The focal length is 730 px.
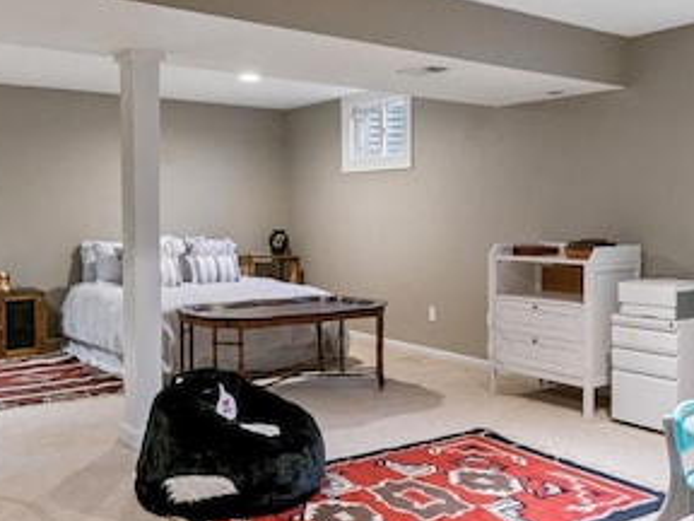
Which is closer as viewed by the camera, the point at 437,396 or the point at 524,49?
the point at 524,49

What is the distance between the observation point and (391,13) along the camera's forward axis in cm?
360

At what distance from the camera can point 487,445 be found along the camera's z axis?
3.95 m

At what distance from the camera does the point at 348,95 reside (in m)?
7.18

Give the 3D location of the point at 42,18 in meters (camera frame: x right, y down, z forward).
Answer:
(-1.29, -1.03, 3.04)

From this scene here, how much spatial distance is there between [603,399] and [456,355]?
151 centimetres

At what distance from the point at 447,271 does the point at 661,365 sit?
2.36m

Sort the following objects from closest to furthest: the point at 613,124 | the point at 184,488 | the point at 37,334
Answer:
the point at 184,488
the point at 613,124
the point at 37,334

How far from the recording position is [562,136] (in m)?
5.25

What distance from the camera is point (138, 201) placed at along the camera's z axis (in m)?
3.77

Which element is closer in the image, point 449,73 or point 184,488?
point 184,488

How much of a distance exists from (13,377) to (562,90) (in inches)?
181

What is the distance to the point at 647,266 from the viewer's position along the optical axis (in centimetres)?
477

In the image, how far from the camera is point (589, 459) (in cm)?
374

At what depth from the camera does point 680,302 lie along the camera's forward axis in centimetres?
410

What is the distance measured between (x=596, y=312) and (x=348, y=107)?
3625 mm

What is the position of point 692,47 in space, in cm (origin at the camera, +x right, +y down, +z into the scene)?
(212, -131, 441)

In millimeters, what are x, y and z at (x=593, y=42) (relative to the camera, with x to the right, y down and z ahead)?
(1568, -1388, 4561)

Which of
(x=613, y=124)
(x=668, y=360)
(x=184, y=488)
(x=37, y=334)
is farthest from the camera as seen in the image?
(x=37, y=334)

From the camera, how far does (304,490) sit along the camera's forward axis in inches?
126

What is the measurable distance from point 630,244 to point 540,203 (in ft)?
2.70

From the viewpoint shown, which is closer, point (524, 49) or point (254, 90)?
point (524, 49)

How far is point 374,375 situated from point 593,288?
1927mm
